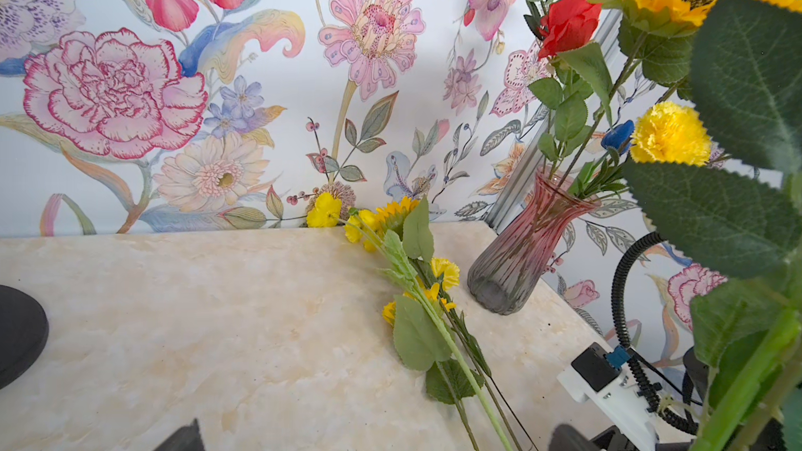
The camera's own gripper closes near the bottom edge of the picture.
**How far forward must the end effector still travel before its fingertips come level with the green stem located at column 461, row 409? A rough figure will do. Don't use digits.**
Two hundred eleven millimetres.

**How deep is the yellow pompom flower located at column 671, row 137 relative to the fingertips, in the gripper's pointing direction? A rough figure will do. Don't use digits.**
Two hundred seventy-five millimetres.

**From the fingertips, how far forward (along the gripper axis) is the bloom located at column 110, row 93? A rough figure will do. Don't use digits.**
Three hundred twenty-nine millimetres.

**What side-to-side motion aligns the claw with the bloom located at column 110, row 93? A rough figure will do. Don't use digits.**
Left by two hundred seventy-five millimetres.

